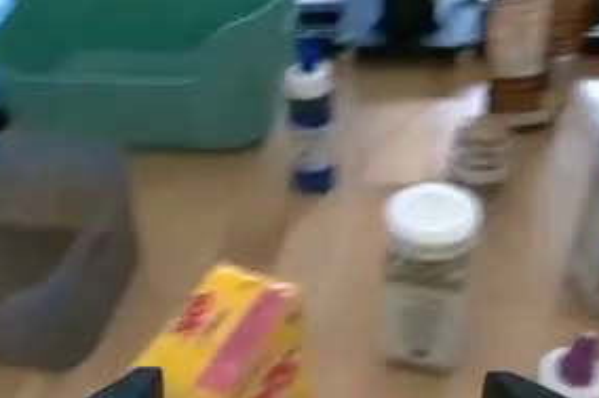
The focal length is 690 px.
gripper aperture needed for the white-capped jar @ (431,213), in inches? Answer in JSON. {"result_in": 1.5}
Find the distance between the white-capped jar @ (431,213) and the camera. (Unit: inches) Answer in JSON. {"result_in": 13.2}
